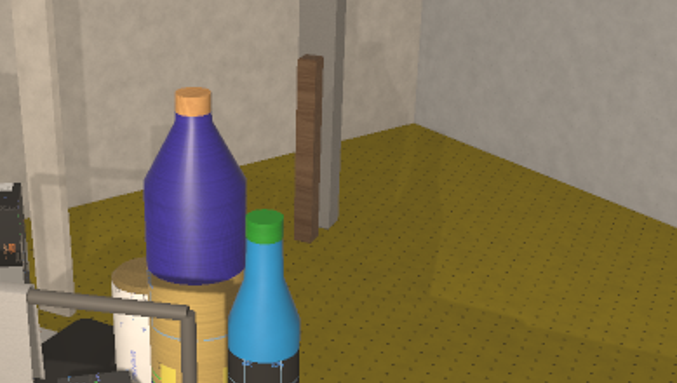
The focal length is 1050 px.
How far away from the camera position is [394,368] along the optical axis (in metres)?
2.79

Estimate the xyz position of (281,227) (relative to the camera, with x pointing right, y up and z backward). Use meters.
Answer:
(-0.045, -0.028, -0.826)

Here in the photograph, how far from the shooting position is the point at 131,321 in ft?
3.21

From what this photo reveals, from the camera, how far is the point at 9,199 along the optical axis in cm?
94.6

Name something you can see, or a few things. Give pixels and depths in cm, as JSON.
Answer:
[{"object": "bottle", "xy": [194, 258], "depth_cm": 87.0}]

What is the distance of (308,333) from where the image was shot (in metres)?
2.94

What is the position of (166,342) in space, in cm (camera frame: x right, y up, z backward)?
(-15.0, -13.2, -90.9)

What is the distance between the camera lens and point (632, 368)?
2850 mm

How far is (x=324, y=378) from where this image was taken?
8.958 ft

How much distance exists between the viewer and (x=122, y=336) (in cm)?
99.1

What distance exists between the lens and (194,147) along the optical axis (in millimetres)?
854
